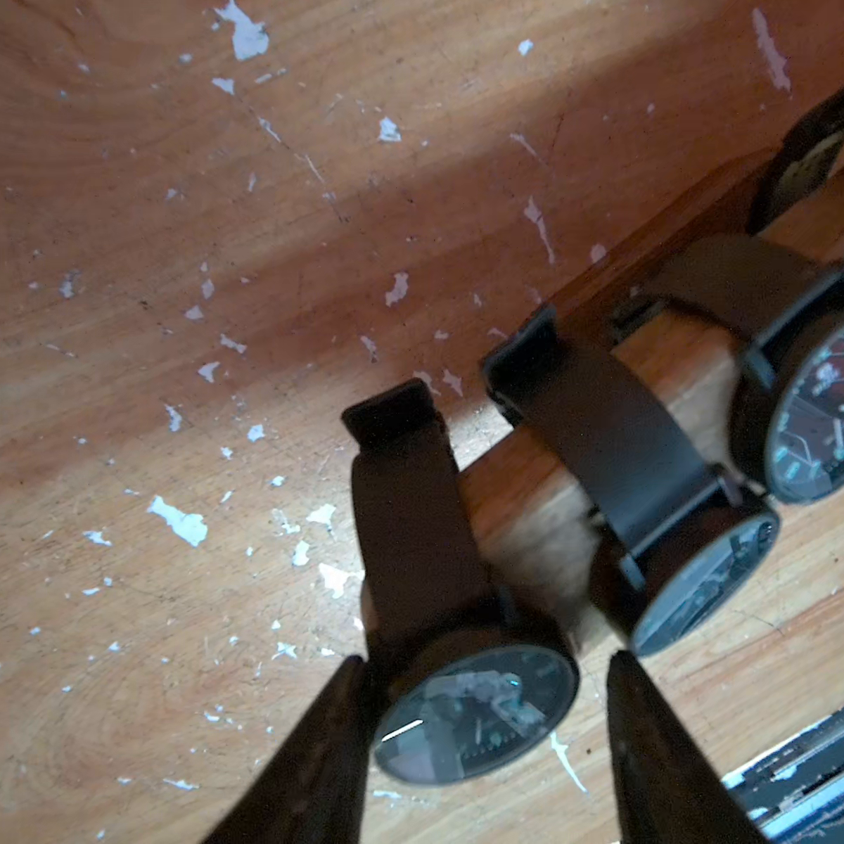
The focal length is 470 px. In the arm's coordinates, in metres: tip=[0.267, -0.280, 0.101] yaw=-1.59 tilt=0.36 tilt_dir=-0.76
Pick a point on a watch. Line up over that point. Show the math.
Watch: at (475, 719)
Spot straight below the gripper: (486, 675)
Offset right in the image ≈ -0.005 m
Offset up in the image ≈ 0.004 m
Image right, in the arm's axes = (cos(yaw), sin(yaw)) = (cos(-1.59), sin(-1.59)) = (-0.019, -1.000)
Image up, in the arm's axes = (-sin(yaw), cos(yaw)) = (1.000, -0.019)
Move = offset right * image right + offset up * image up = -0.005 * (-0.019, -1.000) + 0.004 * (1.000, -0.019) = (0.004, 0.005) m
Goal = tip + move = (0.267, -0.280) + (0.004, 0.005) = (0.271, -0.275) m
Distance to move = sqrt(0.004^2 + 0.005^2) = 0.006 m
Already lined up (within 0.02 m)? 0.006 < 0.02, so yes
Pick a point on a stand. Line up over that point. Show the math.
Stand: at (525, 503)
Spot straight below the gripper: (486, 675)
Offset right in the image ≈ 0.005 m
Offset up in the image ≈ 0.037 m
Image right, in the arm's axes = (cos(yaw), sin(yaw)) = (cos(-1.59), sin(-1.59)) = (-0.019, -1.000)
Image up, in the arm's axes = (-sin(yaw), cos(yaw)) = (1.000, -0.019)
Move = offset right * image right + offset up * image up = 0.005 * (-0.019, -1.000) + 0.037 * (1.000, -0.019) = (0.037, -0.006) m
Goal = tip + move = (0.267, -0.280) + (0.037, -0.006) = (0.304, -0.286) m
Distance to move = sqrt(0.037^2 + (-0.006)^2) = 0.037 m
Already lined up (within 0.02 m)? 0.037 >= 0.02, so no
